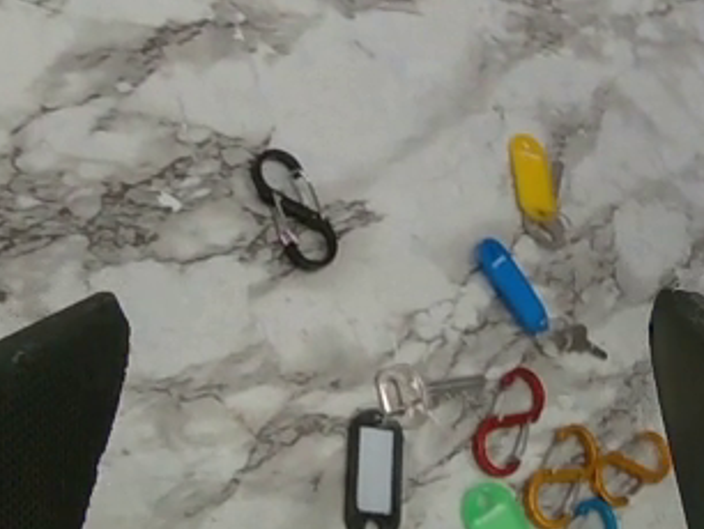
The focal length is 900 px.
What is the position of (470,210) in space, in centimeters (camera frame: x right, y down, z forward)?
(5.4, -2.5, 40.8)

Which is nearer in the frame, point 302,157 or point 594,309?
point 302,157

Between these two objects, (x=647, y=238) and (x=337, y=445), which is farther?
(x=647, y=238)

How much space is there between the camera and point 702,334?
0.399ft

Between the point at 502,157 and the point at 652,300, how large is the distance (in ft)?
0.355

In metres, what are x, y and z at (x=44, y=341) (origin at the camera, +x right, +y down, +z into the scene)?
(-0.040, 0.010, 0.122)

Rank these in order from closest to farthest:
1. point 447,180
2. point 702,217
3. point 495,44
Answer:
point 447,180, point 495,44, point 702,217

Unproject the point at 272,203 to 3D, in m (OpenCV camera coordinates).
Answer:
(-0.030, -0.024, 0.350)

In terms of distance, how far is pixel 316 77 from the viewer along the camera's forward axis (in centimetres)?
38.8

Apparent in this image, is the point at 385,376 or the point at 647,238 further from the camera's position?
the point at 647,238

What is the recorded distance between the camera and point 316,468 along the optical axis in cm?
32.5

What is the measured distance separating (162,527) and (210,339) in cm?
6.4

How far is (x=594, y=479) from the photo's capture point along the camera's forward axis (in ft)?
1.263

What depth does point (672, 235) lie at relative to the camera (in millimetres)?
480

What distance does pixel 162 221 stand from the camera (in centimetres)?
32.8

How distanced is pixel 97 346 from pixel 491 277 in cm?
27.2

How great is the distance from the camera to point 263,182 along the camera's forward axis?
35.0cm

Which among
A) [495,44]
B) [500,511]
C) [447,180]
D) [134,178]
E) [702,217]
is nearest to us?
[134,178]

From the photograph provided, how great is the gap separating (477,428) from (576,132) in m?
0.183

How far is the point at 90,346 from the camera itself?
0.137 m

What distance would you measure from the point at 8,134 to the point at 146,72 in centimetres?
5.9

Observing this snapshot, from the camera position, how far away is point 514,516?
35.3 centimetres

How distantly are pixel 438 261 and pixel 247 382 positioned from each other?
0.106m
